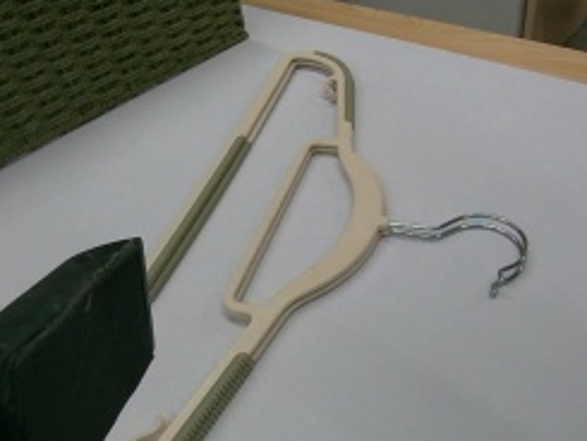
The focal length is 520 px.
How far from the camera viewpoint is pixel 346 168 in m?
0.350

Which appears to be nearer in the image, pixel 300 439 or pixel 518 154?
pixel 300 439

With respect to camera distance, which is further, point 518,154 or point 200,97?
point 200,97

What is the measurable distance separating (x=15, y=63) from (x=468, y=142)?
337mm

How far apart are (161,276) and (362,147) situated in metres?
0.165

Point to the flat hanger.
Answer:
(312,212)

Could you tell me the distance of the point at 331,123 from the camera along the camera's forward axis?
40.2 centimetres

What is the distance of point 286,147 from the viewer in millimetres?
388

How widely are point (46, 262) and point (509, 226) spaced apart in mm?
281

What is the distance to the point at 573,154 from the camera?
328 mm

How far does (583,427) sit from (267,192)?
0.226 m

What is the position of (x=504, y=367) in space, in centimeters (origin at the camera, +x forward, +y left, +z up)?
(22.9, -9.6, -6.7)

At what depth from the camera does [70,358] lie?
0.230ft

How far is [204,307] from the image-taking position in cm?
28.6

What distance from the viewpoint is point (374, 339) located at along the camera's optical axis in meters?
0.252

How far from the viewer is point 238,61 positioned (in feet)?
1.662

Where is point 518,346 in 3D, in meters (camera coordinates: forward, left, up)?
(0.235, -0.106, -0.059)

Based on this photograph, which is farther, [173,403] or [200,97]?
[200,97]
